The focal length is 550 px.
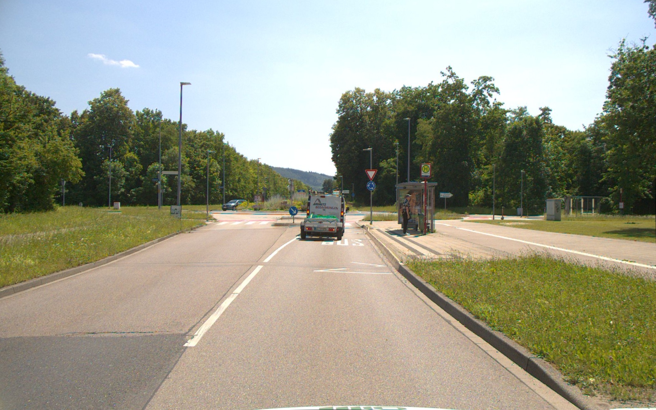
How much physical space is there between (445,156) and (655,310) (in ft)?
239

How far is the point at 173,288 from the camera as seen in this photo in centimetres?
1001

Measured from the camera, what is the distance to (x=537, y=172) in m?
73.6

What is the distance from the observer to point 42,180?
35531mm

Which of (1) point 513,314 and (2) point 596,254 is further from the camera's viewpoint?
(2) point 596,254

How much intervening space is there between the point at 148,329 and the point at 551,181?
78.8m

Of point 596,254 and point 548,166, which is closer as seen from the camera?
point 596,254

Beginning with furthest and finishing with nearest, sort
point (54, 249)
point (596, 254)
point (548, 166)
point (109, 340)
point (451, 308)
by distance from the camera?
point (548, 166), point (596, 254), point (54, 249), point (451, 308), point (109, 340)

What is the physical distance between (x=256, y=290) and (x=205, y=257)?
6.87 m

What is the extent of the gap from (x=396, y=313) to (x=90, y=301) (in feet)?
15.8

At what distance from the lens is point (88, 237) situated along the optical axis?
17288mm

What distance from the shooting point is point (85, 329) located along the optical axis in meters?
6.69

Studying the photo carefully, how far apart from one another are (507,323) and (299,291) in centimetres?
426

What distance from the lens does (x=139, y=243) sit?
1944 cm

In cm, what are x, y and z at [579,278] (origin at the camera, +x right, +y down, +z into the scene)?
(445, 133, 997)

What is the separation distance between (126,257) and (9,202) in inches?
833

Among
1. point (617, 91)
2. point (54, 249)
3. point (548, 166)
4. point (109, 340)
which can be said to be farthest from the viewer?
point (548, 166)

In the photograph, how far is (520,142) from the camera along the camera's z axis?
7322 cm

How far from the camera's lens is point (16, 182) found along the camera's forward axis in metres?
29.7

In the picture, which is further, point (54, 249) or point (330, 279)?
point (54, 249)

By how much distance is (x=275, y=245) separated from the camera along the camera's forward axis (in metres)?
20.6

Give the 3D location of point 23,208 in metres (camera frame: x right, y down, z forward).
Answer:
(-19.55, 0.43, 34.79)

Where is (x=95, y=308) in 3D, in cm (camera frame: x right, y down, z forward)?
(-352, 150, 817)
